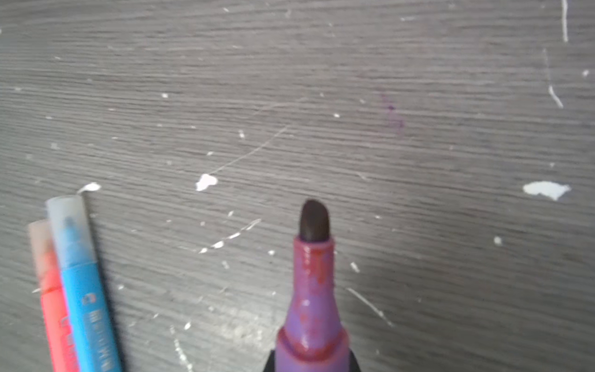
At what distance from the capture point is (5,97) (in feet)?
0.68

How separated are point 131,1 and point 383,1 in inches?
5.38

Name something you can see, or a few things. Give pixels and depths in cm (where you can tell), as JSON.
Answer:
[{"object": "blue pen", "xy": [86, 329], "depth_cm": 15.2}, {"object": "purple pen", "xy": [311, 329]}]

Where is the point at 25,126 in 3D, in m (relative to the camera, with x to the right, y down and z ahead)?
(-0.165, -0.034, 0.199)

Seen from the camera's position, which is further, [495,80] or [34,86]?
[34,86]

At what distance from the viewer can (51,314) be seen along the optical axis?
0.523 feet

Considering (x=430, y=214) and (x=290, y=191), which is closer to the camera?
(x=430, y=214)

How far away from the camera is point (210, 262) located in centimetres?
14.6

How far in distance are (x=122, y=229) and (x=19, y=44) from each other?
0.463ft

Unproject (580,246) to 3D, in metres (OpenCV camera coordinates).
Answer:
(0.094, 0.019, 0.098)

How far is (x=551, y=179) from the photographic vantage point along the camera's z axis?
0.337 feet

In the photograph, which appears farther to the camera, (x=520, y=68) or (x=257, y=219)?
(x=257, y=219)

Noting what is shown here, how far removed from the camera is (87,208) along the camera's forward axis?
176 mm

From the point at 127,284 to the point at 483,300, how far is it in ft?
0.53

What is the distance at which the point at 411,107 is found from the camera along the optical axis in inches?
4.75

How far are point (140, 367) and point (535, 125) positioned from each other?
19.5cm

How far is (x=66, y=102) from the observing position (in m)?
0.19

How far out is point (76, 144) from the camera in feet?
0.60
